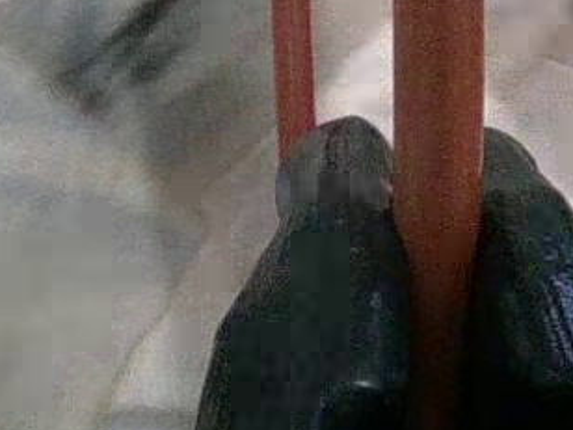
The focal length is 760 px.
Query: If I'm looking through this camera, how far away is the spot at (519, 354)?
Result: Approx. 61 millimetres.
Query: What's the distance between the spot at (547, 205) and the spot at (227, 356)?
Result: Approx. 32 millimetres.
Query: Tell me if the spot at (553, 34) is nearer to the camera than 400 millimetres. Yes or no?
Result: No.
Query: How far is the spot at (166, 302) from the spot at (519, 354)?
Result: Approx. 628 millimetres.
